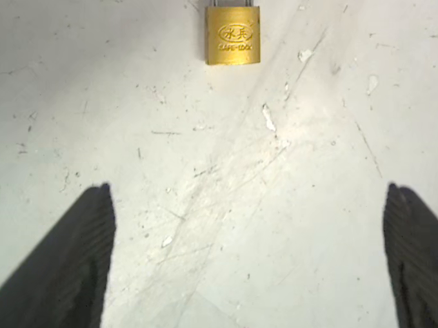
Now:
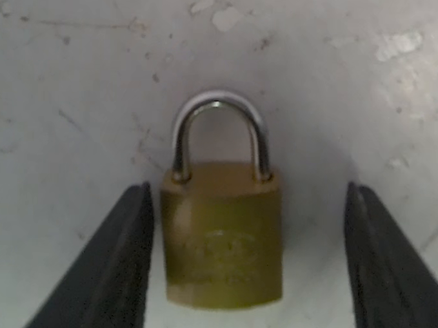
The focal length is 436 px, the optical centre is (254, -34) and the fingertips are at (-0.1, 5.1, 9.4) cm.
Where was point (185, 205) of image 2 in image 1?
[219, 13]
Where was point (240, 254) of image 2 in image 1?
[244, 35]
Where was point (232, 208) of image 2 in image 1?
[240, 13]
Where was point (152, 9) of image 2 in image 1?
out of view
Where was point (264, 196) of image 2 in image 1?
[253, 9]
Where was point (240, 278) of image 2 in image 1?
[243, 47]
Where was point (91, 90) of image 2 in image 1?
out of view
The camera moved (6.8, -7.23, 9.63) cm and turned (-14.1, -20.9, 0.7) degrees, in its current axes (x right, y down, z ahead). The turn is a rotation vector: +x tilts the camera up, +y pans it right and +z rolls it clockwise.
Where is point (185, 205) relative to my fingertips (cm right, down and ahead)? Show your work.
Same point in image 1: (219, 13)
Lens distortion: small
Without the rotation = (219, 13) rotated by (14.1, 20.9, -0.7) degrees = (383, -97)
Shift in y = -97 − 205 = -302 px
Pixels from centre = -97 − (-34) = -63 px
Depth = (focal length × move down − pixels from centre × move ahead) / shift = (436 × (-7.23) − (-63) × 9.63) / (-302) = (-3152.28 − (-606.69)) / (-302) = -2545.59 / (-302) = 8.4 cm
Right of the camera ≈ -1.3 cm
Down from the camera ≈ 4.3 cm
From the fingertips = (right, down, depth) − fingertips = (-1.3, 4.3, 8.4) − (-0.1, 5.1, 9.4) = (-1.2, -0.8, -1.0) cm
Would closing now pinch that exact spot? maybe
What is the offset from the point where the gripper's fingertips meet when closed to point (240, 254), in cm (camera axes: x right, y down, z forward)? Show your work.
Same point in image 1: (244, 35)
Lens distortion: small
Without the rotation = (244, 35) rotated by (14.1, 20.9, -0.7) degrees = (410, -74)
Shift in y = -74 − 254 = -328 px
Pixels from centre = -74 − (-34) = -40 px
Depth = (focal length × move down − pixels from centre × move ahead) / shift = (436 × (-7.23) − (-40) × 9.63) / (-328) = (-3152.28 − (-385.2)) / (-328) = -2767.08 / (-328) = 8.4 cm
Right of the camera ≈ -0.3 cm
Down from the camera ≈ 5.2 cm
From the fingertips = (right, down, depth) − fingertips = (-0.3, 5.2, 8.4) − (-0.1, 5.1, 9.4) = (-0.2, 0.1, -1.0) cm
Would closing now pinch that exact spot? yes
